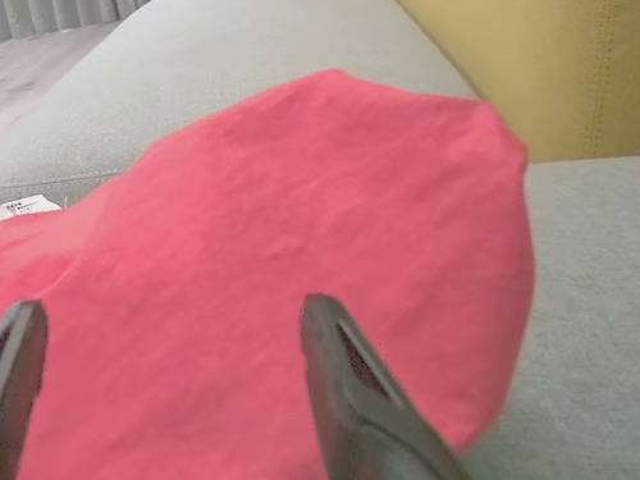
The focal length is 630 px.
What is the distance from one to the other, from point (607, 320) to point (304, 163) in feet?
0.477

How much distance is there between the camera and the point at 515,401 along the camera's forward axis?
0.227 metres

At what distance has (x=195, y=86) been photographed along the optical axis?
2.247 ft

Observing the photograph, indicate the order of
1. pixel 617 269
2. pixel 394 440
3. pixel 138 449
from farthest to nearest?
pixel 617 269 → pixel 138 449 → pixel 394 440

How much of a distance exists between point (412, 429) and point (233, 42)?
803 mm

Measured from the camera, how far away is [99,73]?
82.5 centimetres

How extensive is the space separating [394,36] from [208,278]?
73.6 centimetres

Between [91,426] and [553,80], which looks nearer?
[91,426]

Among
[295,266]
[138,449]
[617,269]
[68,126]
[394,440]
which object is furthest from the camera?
[68,126]

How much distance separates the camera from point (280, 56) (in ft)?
2.437

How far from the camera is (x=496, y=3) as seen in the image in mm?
683

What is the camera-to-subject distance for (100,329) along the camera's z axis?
15.7cm

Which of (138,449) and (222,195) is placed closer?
(138,449)

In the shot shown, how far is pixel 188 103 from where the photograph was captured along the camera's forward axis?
0.651 metres

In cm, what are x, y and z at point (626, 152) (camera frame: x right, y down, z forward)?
(22.6, -6.5, 54.5)

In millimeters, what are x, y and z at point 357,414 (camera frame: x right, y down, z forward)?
(5, 22, 83)

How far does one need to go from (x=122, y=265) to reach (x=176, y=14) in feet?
3.553

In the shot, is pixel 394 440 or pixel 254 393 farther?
pixel 254 393

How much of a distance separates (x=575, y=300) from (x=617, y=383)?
0.048 metres

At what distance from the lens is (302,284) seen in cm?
16.4

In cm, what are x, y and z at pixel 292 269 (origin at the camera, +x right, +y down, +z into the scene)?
(-0.7, 0.8, 16.6)

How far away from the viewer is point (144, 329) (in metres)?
0.156

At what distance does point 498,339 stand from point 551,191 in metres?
0.242
